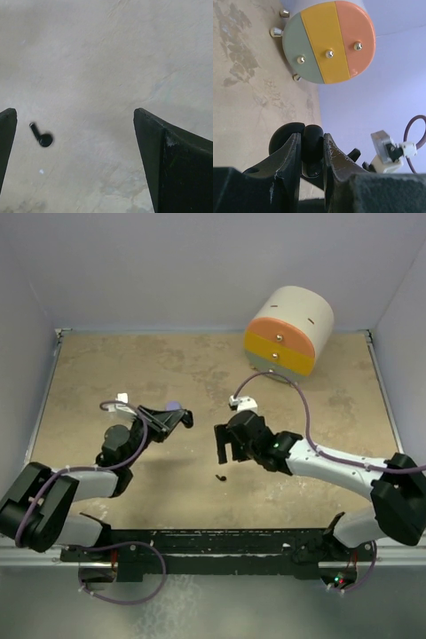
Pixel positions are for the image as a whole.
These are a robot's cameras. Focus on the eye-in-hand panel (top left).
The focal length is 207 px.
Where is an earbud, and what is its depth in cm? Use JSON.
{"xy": [42, 137], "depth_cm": 23.7}
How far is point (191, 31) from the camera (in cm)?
20.1
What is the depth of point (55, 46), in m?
0.22
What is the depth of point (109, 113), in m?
0.23
